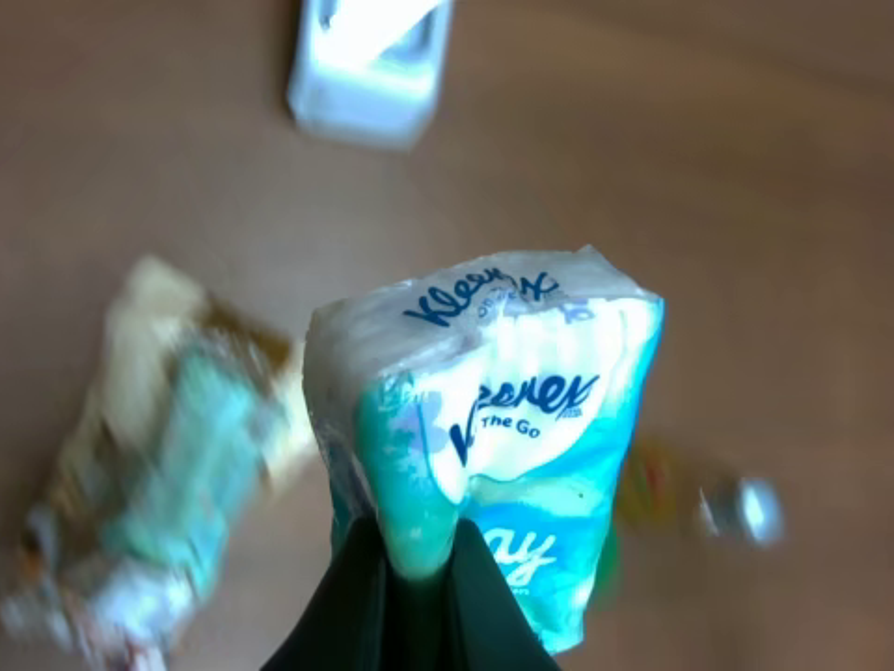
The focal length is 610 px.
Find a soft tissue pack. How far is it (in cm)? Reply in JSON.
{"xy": [475, 366], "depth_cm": 8.3}
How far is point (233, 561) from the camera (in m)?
0.401
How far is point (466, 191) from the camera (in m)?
0.472
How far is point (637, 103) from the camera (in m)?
0.534
